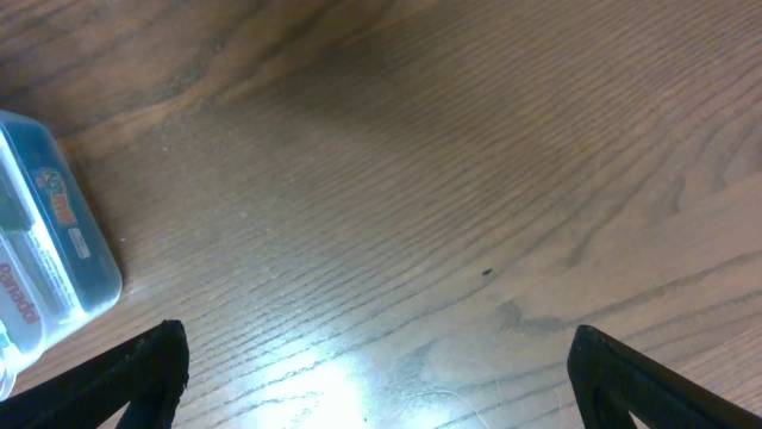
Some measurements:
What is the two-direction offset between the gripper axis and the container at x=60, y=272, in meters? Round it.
left 0.15 metres, down 0.03 metres
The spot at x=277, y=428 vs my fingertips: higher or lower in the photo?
lower
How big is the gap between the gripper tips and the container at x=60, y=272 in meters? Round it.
0.18 metres
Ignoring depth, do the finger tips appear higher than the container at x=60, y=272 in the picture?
no
